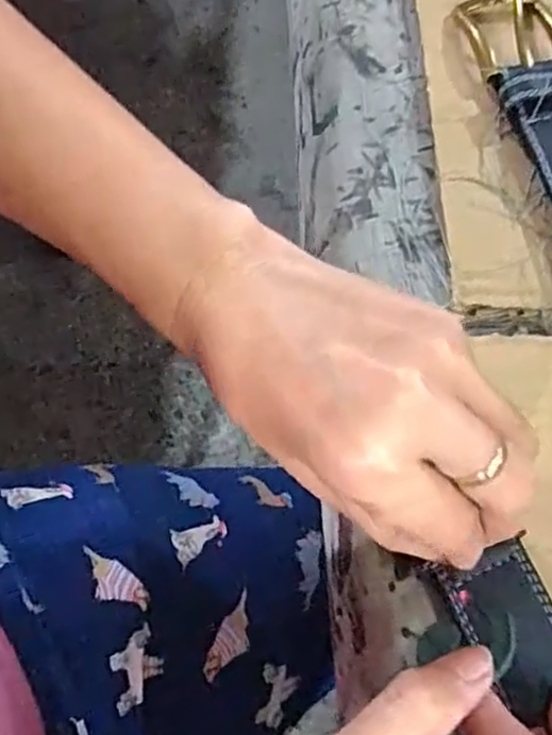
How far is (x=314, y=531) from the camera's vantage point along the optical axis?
15.53 inches

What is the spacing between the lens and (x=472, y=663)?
208 millimetres

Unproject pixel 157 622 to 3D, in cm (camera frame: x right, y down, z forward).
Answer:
(-5.7, 12.3, 34.0)

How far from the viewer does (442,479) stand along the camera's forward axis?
0.193 meters

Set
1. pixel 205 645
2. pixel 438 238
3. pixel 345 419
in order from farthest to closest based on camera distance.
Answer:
pixel 205 645, pixel 438 238, pixel 345 419

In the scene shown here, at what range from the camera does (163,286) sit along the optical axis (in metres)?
0.216

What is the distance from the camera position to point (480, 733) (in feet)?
0.651

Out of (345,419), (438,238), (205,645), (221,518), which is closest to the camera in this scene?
(345,419)

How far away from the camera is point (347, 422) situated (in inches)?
7.06

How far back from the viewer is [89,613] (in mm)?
334

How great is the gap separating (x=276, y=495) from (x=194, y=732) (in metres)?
0.126

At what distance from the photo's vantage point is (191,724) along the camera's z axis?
0.335m

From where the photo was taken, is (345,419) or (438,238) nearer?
(345,419)

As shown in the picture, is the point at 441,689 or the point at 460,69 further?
the point at 460,69

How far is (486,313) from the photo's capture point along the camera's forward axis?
0.291 metres

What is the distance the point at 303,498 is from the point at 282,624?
0.071 m

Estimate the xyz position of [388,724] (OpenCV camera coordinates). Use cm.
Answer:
(3.1, 9.9, 19.3)

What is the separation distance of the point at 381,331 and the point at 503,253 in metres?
0.139

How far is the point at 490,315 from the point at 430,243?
0.044 meters

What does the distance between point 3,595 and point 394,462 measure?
225 mm

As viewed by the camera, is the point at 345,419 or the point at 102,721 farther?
the point at 102,721

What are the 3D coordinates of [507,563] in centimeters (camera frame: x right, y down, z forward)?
(8.4, 7.0, 24.7)

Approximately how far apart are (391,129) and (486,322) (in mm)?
110
